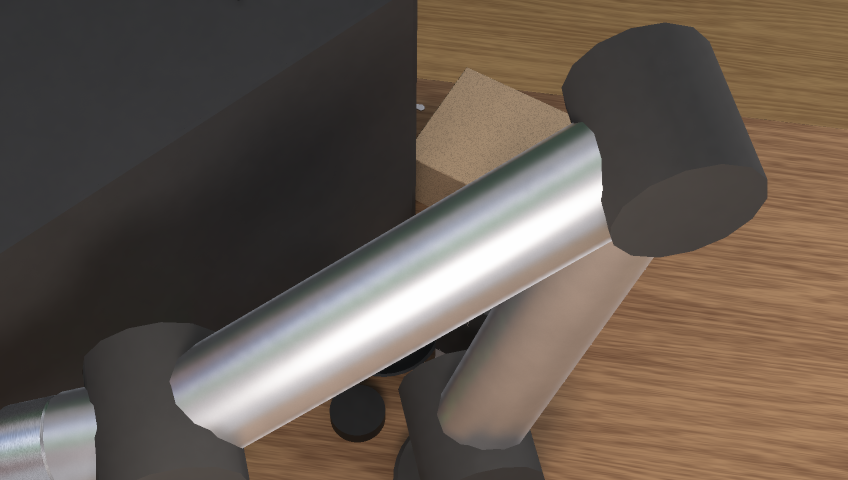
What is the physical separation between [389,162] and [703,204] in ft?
1.689

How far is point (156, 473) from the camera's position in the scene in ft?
3.083

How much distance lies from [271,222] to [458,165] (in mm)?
228

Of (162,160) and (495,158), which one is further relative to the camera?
(495,158)

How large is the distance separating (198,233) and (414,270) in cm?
34.4

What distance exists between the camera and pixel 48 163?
109.1 cm

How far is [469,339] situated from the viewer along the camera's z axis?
129.4 cm

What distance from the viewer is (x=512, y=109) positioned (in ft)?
4.826

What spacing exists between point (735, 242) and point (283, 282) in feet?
1.471

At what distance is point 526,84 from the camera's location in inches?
96.30

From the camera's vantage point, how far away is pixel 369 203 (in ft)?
4.560

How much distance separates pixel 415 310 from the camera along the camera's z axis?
3.044 feet

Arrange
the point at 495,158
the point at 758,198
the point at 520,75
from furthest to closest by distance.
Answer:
the point at 520,75 > the point at 495,158 > the point at 758,198

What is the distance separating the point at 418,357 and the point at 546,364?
0.338m

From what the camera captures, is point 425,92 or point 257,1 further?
point 425,92

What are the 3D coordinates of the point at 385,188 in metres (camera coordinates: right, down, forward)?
(-0.036, -0.048, 1.391)

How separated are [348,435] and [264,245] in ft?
0.626

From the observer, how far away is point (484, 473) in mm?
1169

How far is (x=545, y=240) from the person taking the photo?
35.72 inches

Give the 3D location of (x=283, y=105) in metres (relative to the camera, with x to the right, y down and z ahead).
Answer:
(-0.110, -0.105, 1.172)

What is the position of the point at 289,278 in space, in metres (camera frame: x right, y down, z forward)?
(-0.124, 0.036, 1.383)

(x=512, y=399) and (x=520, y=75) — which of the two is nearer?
(x=512, y=399)

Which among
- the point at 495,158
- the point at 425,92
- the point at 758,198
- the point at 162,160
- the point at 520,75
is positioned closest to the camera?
the point at 758,198
